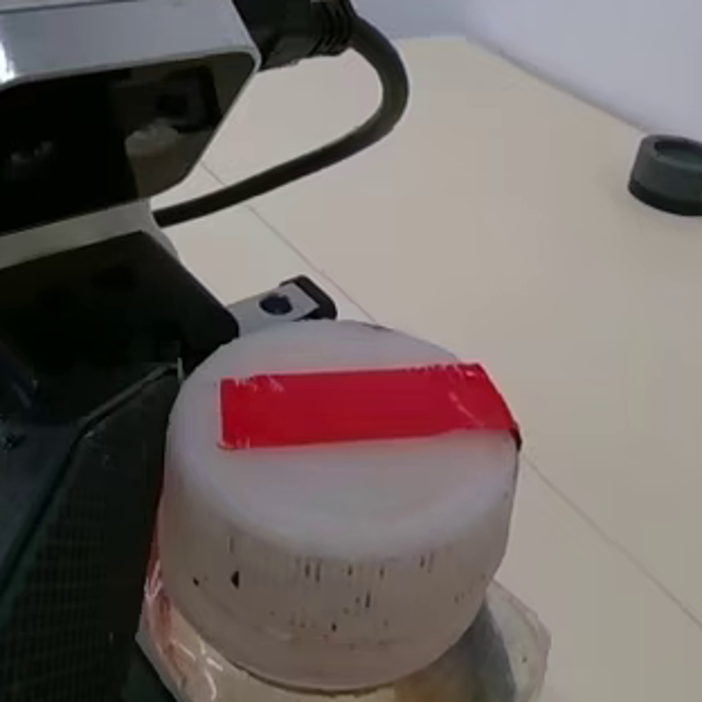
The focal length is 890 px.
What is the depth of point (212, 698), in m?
0.11
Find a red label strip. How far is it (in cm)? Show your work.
Pixel: (430, 399)
Edge pixels: (222, 411), (503, 401)
Span in pixels = √((503 − 222)² + (411 − 401)²) = 281 px
Actual span ≈ 3.2 cm
Depth = focal length × actual span ÷ span in pixels = 890 × 3.2 ÷ 281 = 10.1 cm
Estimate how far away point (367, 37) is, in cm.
15.7
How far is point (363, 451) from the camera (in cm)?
9.8
